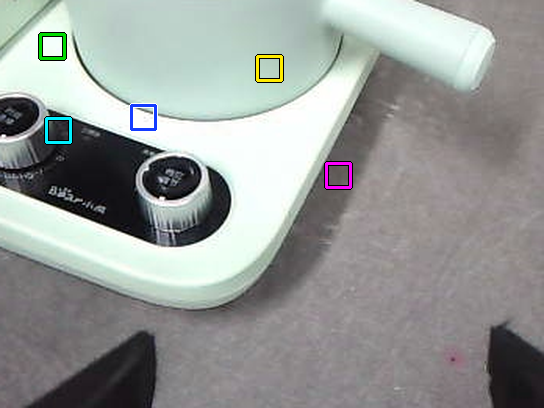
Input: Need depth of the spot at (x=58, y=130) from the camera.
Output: 35.8 centimetres
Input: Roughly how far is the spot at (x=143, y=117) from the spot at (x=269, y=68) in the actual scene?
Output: 7.2 centimetres
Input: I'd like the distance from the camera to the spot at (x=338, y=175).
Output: 41.9 centimetres
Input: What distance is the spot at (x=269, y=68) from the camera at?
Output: 34.8 centimetres
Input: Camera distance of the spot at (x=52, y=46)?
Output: 39.8 centimetres
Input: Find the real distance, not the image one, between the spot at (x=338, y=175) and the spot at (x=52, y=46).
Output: 17.7 centimetres
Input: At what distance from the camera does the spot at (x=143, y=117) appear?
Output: 36.8 centimetres
